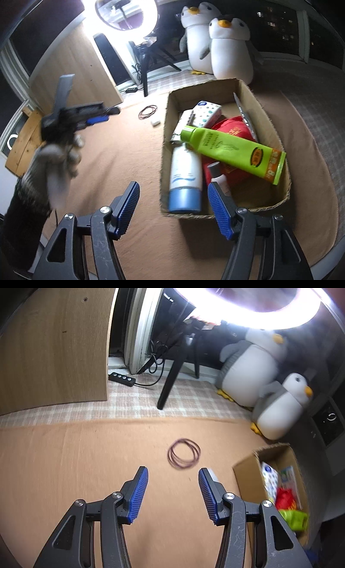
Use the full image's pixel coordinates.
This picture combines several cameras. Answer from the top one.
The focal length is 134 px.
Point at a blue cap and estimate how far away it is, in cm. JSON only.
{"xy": [185, 200], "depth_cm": 15.4}
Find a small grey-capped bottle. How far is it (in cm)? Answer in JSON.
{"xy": [218, 174], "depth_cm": 15.7}
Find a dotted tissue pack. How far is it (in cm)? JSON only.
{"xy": [207, 114], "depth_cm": 24.5}
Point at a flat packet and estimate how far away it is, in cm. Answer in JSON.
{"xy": [244, 112], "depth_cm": 20.0}
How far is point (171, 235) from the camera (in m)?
0.18
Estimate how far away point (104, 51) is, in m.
0.41
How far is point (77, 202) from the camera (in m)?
0.28
